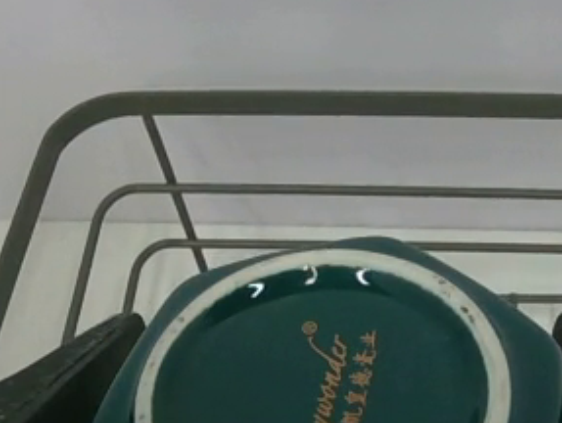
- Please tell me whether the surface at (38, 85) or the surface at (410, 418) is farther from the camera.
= surface at (38, 85)
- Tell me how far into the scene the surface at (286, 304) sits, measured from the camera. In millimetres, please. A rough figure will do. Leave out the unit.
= 106
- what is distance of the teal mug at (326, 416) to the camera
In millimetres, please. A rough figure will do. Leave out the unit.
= 92
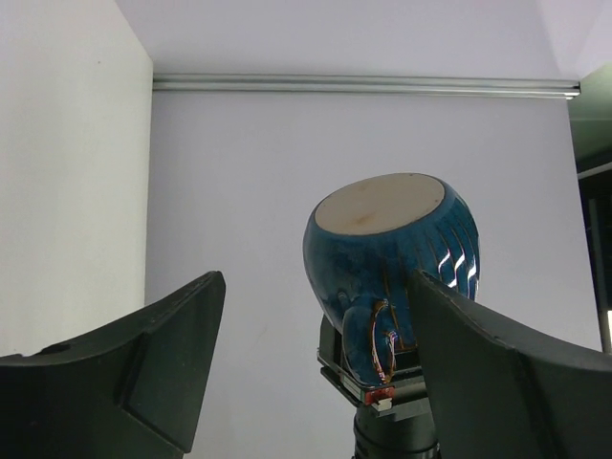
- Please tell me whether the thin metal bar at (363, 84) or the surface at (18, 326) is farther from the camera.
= thin metal bar at (363, 84)
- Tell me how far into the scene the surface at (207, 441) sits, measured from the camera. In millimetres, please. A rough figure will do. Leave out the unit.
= 706
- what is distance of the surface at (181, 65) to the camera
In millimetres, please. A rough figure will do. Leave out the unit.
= 749
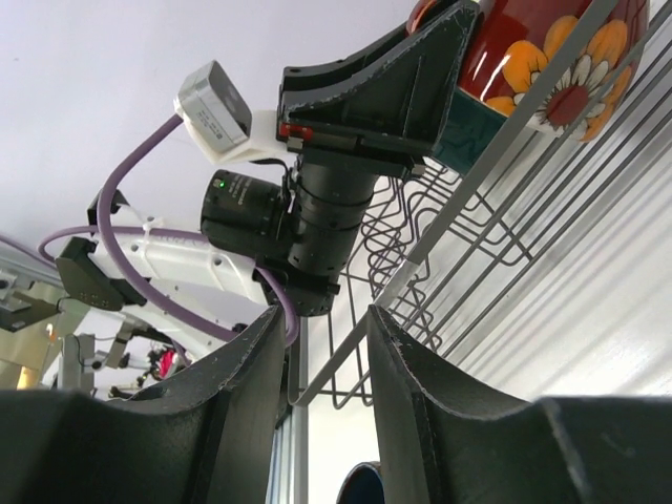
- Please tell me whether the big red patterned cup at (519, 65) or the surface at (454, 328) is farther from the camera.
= surface at (454, 328)
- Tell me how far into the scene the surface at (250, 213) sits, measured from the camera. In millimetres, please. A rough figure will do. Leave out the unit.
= 319
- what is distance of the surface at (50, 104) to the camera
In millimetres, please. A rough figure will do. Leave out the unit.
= 759
